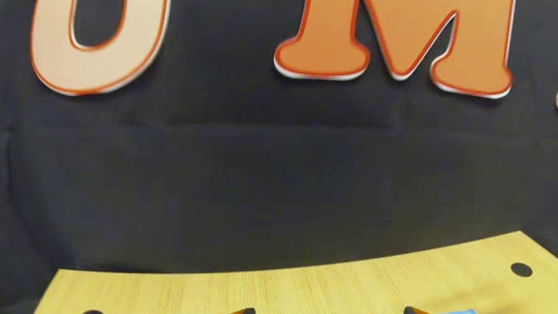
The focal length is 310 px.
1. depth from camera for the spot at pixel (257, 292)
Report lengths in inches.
About 19.1in from the camera.
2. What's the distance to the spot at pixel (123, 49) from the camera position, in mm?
Close to 349mm.
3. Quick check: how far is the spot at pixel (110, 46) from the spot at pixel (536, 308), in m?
roughly 0.848m
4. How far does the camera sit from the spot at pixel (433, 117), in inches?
Roughly 15.8in.
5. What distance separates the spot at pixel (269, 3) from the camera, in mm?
Maybe 332mm.
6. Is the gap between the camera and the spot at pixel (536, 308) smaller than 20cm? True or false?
False.
